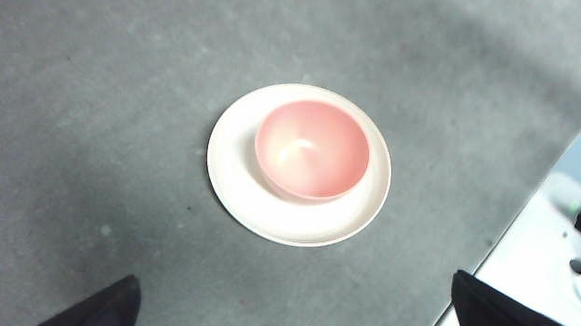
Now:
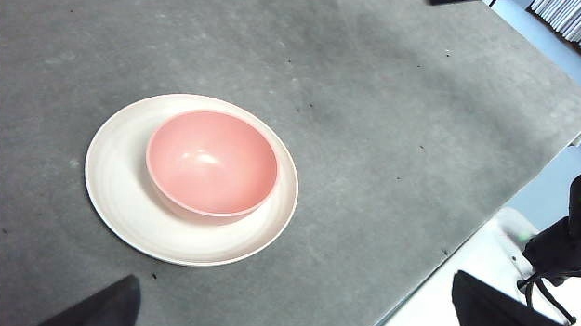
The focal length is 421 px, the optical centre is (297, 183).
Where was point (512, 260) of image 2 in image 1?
[563, 237]
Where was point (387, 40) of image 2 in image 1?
out of view
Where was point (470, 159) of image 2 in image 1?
[509, 124]
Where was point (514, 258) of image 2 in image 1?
[565, 234]
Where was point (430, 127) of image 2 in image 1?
[460, 97]
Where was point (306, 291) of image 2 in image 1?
[348, 317]
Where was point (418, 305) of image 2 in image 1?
hidden
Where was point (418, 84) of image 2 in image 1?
[441, 46]
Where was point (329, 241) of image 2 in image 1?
[365, 258]
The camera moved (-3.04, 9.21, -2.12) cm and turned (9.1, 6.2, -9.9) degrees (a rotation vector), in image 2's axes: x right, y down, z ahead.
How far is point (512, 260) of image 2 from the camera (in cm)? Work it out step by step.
Same point in image 1: (563, 237)
Lens distortion: small
Corrected for the turn = (563, 237) rotated by (-9.1, -6.2, 9.9) degrees = (494, 342)
Disparity in y = 342 - 260 = 82 px
Pixels from centre = 342 - 183 = 159 px
Depth = (focal length * move down - pixels from centre * move ahead) / disparity = (421 * 9.21 - 159 * (-2.12)) / 82 = (3877.41 - (-337.08)) / 82 = 4214.49 / 82 = 51.4 cm
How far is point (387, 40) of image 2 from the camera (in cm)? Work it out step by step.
Same point in image 1: out of view, so can't triangulate
Depth ≈ 71.7 cm
